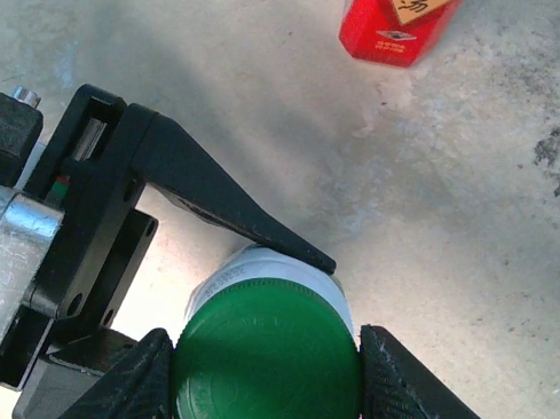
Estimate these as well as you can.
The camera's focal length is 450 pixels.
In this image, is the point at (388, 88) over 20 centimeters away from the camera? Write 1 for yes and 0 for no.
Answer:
1
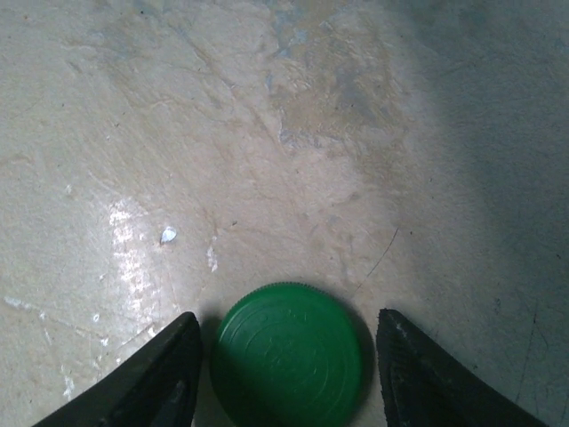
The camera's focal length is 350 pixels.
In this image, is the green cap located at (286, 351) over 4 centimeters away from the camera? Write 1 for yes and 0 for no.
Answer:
1
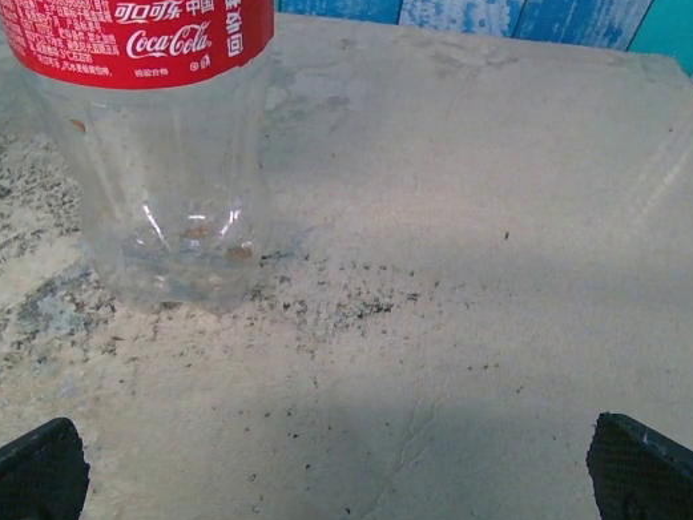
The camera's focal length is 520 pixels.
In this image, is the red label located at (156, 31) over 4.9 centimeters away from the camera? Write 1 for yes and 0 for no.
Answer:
1
